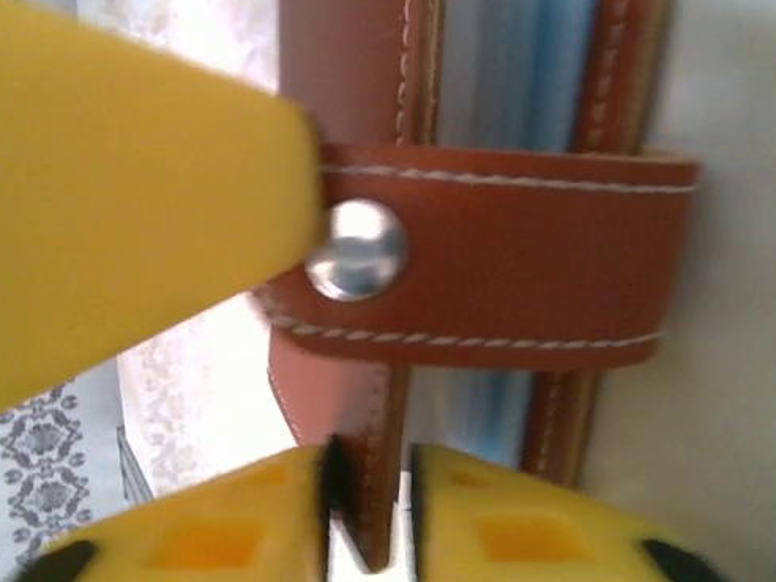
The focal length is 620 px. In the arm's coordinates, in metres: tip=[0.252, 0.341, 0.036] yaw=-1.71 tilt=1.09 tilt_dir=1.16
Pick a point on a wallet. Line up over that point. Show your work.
Wallet: at (541, 272)
Going straight down, the gripper lands at: (469, 443)
Offset right in the picture ≈ 0.029 m
Offset up in the picture ≈ 0.037 m
Picture right, in the arm's axes = (cos(yaw), sin(yaw)) = (cos(-1.71), sin(-1.71)) = (-0.139, -0.990)
Picture up, in the arm's axes = (-sin(yaw), cos(yaw)) = (0.990, -0.139)
Move = offset right · picture right + offset up · picture up = 0.029 · (-0.139, -0.990) + 0.037 · (0.990, -0.139) = (0.033, -0.034) m
Target = tip + move = (0.252, 0.341) + (0.033, -0.034) = (0.285, 0.307) m
Length of the move = √(0.033² + (-0.034)²) = 0.047 m
Lined up before the move (within 0.02 m)? 0.047 ≥ 0.02, so no
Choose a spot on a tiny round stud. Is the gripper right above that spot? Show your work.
Tiny round stud: at (361, 257)
Going straight down, the gripper lands at: (469, 443)
Offset right in the picture ≈ 0.021 m (measured in the arm's xy plane; from this camera angle, the point appears left of the landing spot)
Offset up in the picture ≈ 0.039 m
Picture right, in the arm's axes = (cos(yaw), sin(yaw)) = (cos(-1.71), sin(-1.71)) = (-0.139, -0.990)
Picture up, in the arm's axes = (-sin(yaw), cos(yaw)) = (0.990, -0.139)
Move = offset right · picture right + offset up · picture up = 0.021 · (-0.139, -0.990) + 0.039 · (0.990, -0.139) = (0.036, -0.026) m
Target = tip + move = (0.252, 0.341) + (0.036, -0.026) = (0.288, 0.315) m
Length of the move = √(0.036² + (-0.026)²) = 0.044 m
Lined up (within 0.02 m)? 0.044 ≥ 0.02, so no
